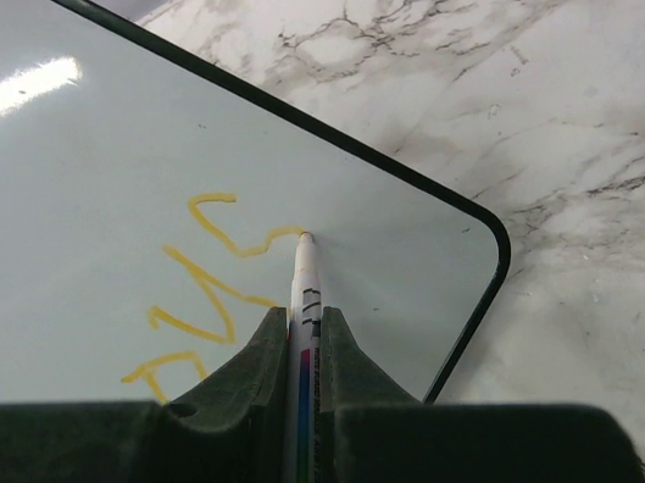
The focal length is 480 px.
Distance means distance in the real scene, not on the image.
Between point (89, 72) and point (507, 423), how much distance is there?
159 millimetres

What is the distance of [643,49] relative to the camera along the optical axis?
0.688ft

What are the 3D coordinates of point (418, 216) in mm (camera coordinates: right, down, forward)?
(37, -9, 183)

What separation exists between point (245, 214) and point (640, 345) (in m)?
0.170

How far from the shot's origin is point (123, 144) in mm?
159

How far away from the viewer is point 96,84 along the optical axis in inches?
6.04

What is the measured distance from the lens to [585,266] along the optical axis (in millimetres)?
209

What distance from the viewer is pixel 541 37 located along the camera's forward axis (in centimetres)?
23.5

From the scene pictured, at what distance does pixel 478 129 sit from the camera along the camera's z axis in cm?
24.7

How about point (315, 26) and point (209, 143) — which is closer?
point (209, 143)

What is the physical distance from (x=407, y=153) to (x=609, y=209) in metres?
0.105

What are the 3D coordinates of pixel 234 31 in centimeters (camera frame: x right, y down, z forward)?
(-6.7, -16.0, 36.9)

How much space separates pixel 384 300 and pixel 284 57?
8.44 inches

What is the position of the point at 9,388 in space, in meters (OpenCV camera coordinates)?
(-0.117, 0.055, 0.177)

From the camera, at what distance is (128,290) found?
0.566 feet

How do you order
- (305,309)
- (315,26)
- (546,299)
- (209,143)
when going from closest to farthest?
(305,309) < (209,143) < (546,299) < (315,26)

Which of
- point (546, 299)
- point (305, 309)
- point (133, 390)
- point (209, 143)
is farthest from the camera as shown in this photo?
point (546, 299)

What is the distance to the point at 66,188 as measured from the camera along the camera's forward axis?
160 mm

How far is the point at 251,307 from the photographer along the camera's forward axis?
182 mm

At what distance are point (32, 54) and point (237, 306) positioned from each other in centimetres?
10.5

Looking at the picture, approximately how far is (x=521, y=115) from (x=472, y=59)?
4.4cm

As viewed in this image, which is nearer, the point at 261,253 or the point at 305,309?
the point at 305,309

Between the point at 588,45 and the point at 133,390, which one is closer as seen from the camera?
the point at 133,390
